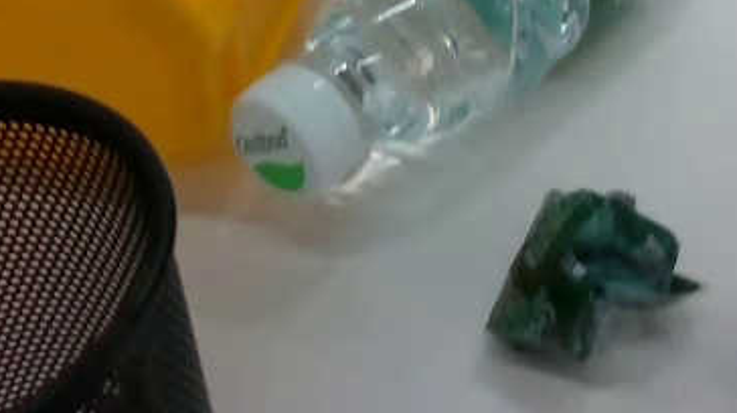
length the green plastic wad please
Tell me briefly. -> Roughly 4.4 centimeters at its longest.
4 centimeters wide hole, the green plastic wad pass or not
Answer yes or no. -> Yes.
How long would a straight line from the bottle located at [495, 11] to the green plastic wad located at [582, 268] be? Tell me briefly. -> Around 7.9 centimeters.
